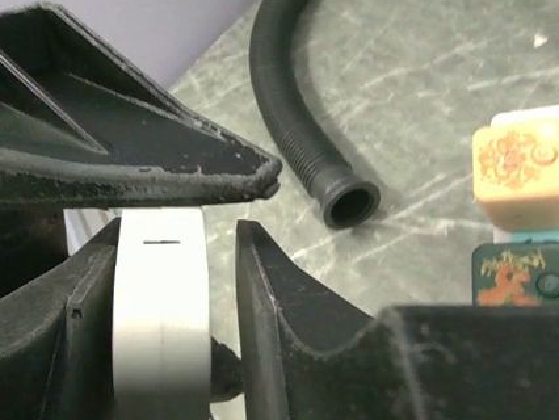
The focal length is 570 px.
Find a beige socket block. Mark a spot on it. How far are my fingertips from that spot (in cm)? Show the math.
Where the fingertips would meet: pixel (187, 230), depth ≈ 14.9 cm
Beige socket block: pixel (525, 167), depth ≈ 36.1 cm
Forward = object depth - fingertip depth = 36.1 - 14.9 = 21.2 cm
Right of the fingertips ≈ 20.7 cm
Down from the fingertips ≈ -1.3 cm
Straight-line distance = sqrt(forward^2 + right^2 + down^2) = sqrt(21.2^2 + 20.7^2 + (-1.3)^2) = 29.7 cm
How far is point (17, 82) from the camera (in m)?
0.135
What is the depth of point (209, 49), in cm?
75.2
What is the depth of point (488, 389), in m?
0.031
